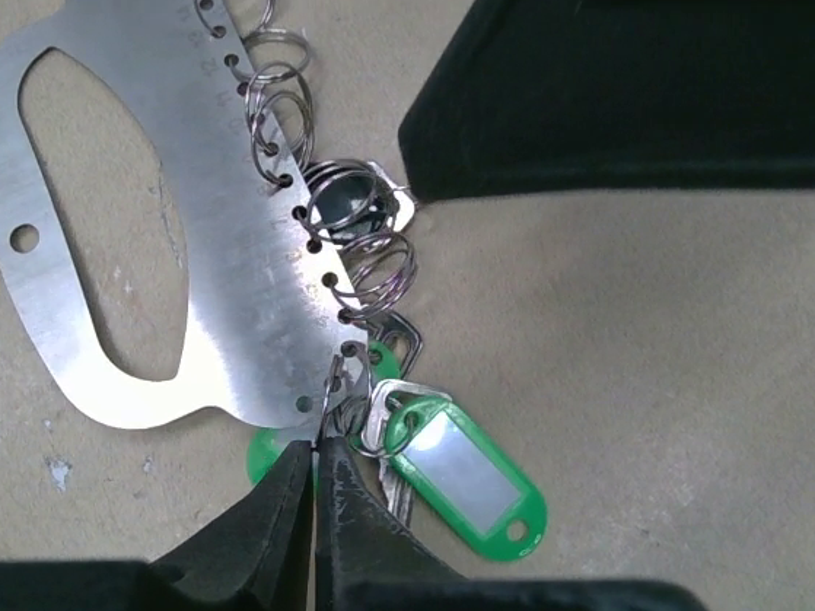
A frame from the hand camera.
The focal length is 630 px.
gripper tip distance to the green tag at (452, 462) - 1.3 inches.
